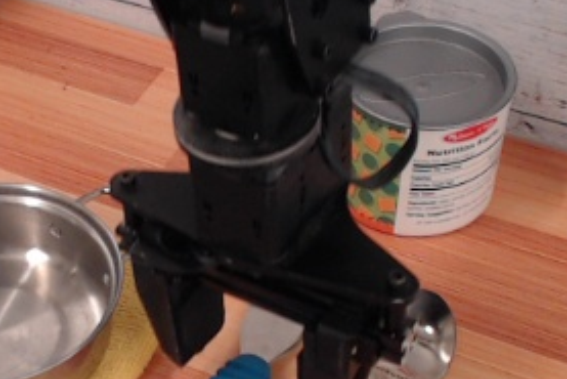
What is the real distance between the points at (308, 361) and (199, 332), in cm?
5.9
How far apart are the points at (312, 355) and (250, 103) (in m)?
0.09
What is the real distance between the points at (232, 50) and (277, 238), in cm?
6.3
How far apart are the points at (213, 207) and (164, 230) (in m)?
0.04
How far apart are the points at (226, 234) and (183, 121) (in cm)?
4.0
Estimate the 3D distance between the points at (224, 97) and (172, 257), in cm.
8.0
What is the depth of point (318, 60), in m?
0.31
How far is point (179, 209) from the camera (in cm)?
37.9
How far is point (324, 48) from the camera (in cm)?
31.5
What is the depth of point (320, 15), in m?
0.31
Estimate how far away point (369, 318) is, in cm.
36.4
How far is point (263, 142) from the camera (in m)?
0.33
